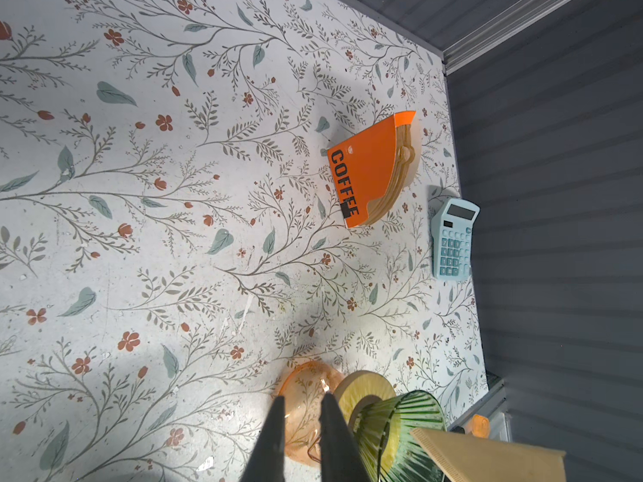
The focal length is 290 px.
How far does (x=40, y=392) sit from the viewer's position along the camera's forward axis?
207 mm

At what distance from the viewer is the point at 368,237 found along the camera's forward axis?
18.28 inches

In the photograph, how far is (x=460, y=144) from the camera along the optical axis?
74.4 centimetres

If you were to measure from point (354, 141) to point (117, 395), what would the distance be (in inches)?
14.16

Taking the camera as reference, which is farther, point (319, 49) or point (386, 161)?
point (319, 49)

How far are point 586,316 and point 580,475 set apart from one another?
1.000 feet

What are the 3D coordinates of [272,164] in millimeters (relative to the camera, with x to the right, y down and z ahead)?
(-64, -90, 365)

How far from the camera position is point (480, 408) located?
2.040 ft

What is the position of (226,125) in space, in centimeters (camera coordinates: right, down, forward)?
(-11.1, -12.5, 33.1)

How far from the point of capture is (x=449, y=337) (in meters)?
0.57

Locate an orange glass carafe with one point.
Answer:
(304, 412)

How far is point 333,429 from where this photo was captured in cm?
7.7

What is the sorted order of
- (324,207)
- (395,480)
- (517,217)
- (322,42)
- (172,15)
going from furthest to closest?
(517,217)
(322,42)
(324,207)
(172,15)
(395,480)

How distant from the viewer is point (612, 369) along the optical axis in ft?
1.84

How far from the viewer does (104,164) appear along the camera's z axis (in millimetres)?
250

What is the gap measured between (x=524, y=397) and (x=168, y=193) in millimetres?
812

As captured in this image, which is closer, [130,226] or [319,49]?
[130,226]

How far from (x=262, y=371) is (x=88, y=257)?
204 millimetres
